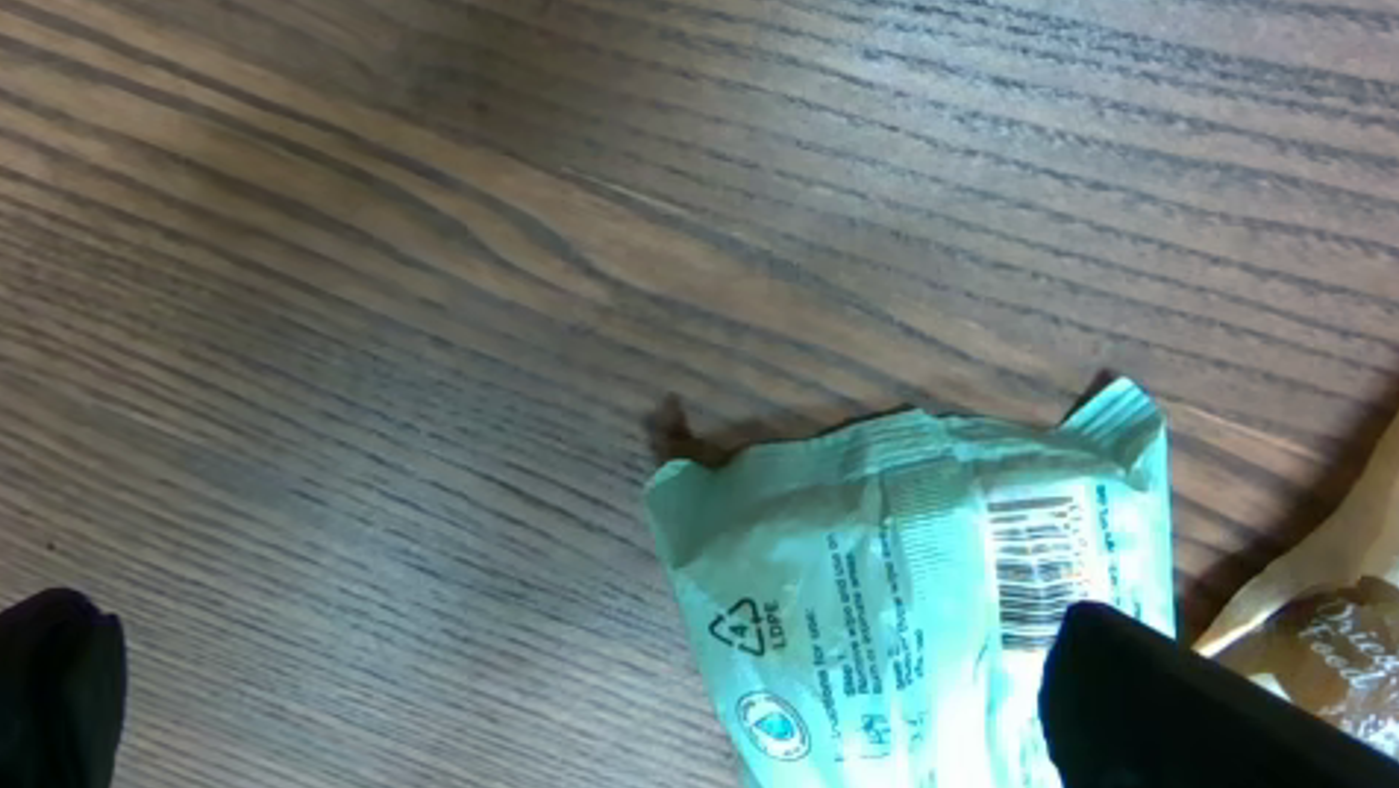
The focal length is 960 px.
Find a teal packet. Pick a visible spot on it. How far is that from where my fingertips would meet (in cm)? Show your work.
Where the fingertips would meet: pixel (554, 648), depth ~ 9.5 cm
Teal packet: pixel (886, 554), depth ~ 14.6 cm
Forward = object depth - fingertip depth = 14.6 - 9.5 = 5.1 cm
Right of the fingertips ~ 5.0 cm
Down from the fingertips ~ 0.3 cm
Total distance = sqrt(forward**2 + right**2 + down**2) = sqrt(5.1**2 + 5.0**2 + 0.3**2) = 7.1 cm
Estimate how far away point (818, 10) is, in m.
0.144
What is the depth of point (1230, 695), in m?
0.072
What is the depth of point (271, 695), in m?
0.193
